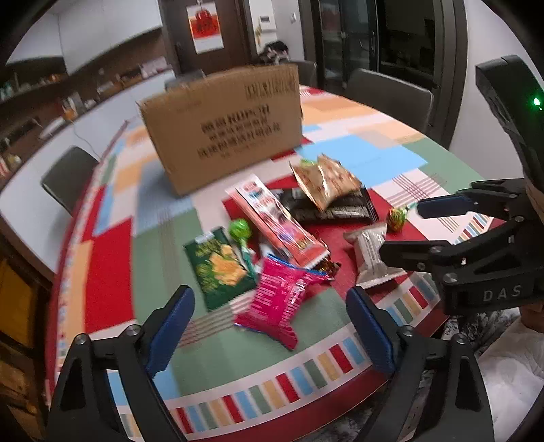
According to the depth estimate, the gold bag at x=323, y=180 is 21 centimeters from the camera.
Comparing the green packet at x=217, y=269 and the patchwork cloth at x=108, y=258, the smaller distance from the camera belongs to the green packet.
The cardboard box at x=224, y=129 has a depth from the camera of 26 centimeters.
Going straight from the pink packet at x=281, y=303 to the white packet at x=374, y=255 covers 9 centimeters.
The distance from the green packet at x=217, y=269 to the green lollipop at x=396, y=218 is 20 centimeters.
